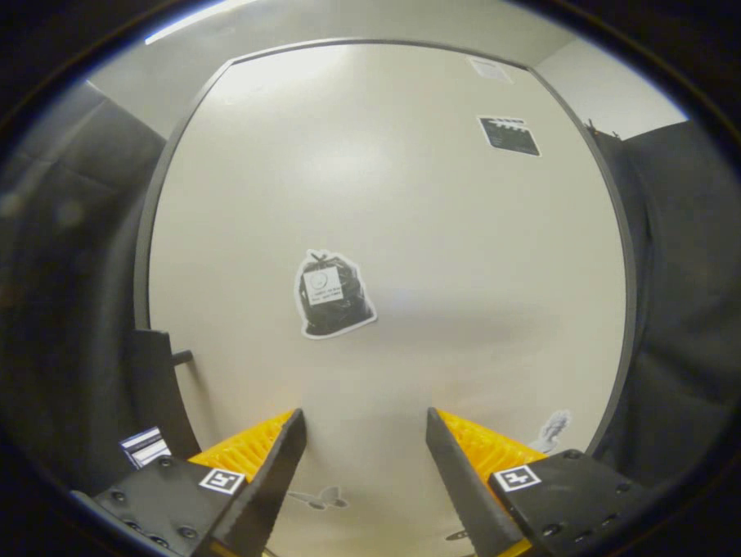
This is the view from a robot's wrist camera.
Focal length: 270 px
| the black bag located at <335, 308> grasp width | 3 cm |
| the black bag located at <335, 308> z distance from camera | 12 cm |
